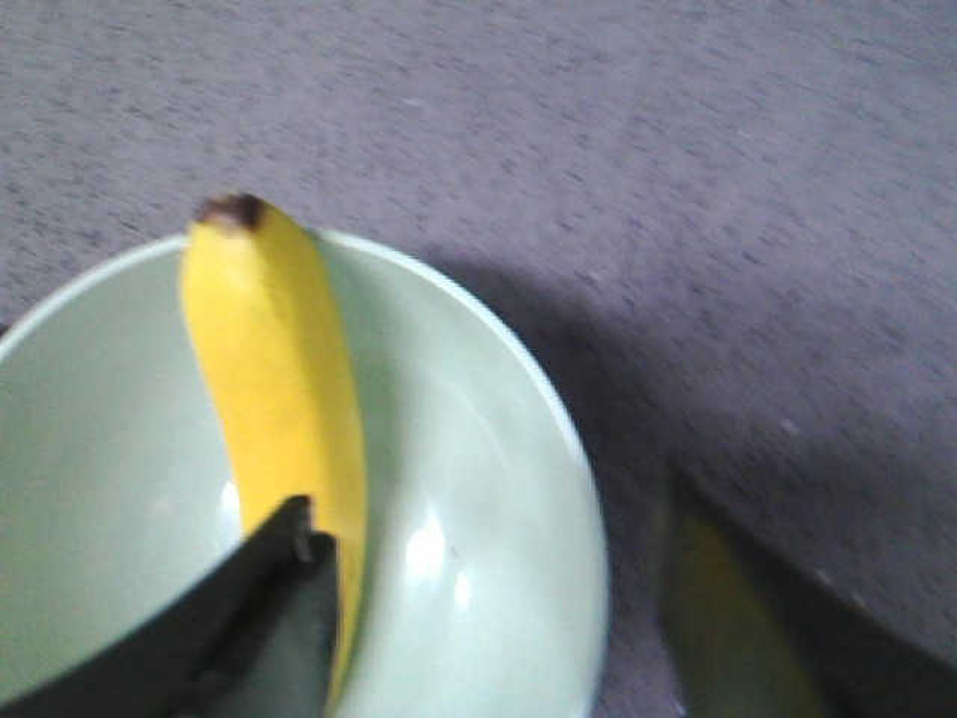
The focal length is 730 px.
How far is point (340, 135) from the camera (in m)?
0.322
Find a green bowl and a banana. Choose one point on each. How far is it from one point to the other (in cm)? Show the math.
Green bowl: pixel (486, 609), depth ≈ 25.3 cm
Banana: pixel (260, 313), depth ≈ 18.9 cm
Difference in the image plane ≈ 11.5 cm
Depth difference = 25.3 − 18.9 = 6.4 cm
Straight-line distance = √(difference in the image plane² + depth difference²) = √(11.5² + 6.4²) = 13.2 cm
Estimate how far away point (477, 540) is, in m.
0.265
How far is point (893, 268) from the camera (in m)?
0.286
